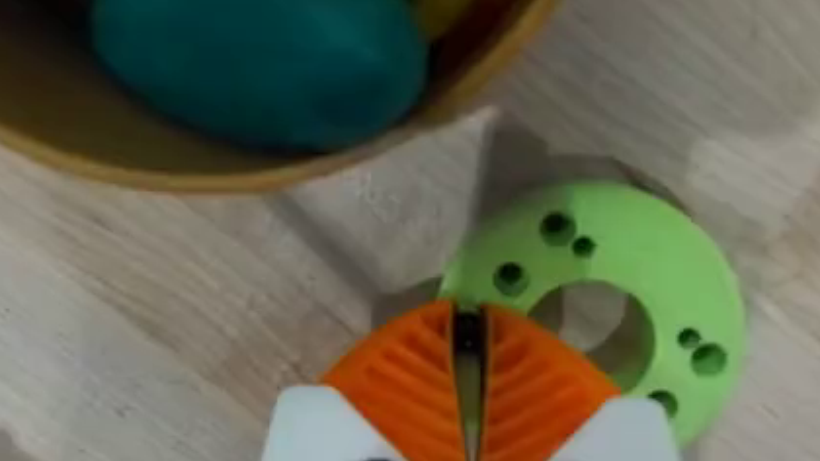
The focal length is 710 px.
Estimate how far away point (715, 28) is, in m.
0.195
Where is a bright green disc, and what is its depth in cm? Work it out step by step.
Pixel: (590, 231)
Edges: (501, 215), (741, 365)
Apparent span = √((741 - 501)² + (365 - 215)²) = 283 px
Physical span ≈ 8.0 cm
Depth = focal length × physical span / apparent span = 710 × 8.0 / 283 = 20.1 cm
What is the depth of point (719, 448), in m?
0.232
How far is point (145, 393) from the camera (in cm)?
23.3
